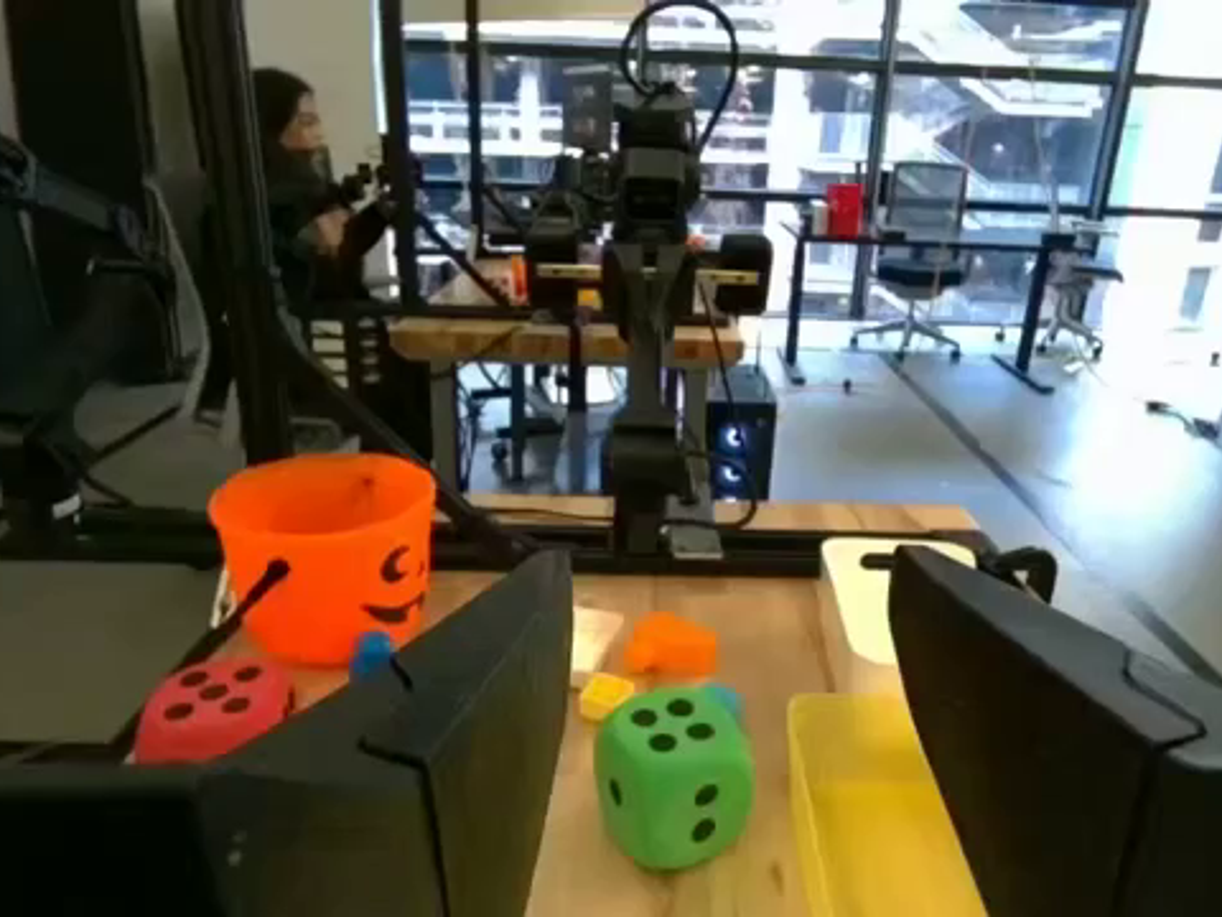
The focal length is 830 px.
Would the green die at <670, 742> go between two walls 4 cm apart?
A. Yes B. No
B
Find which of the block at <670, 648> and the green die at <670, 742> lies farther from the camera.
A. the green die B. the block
B
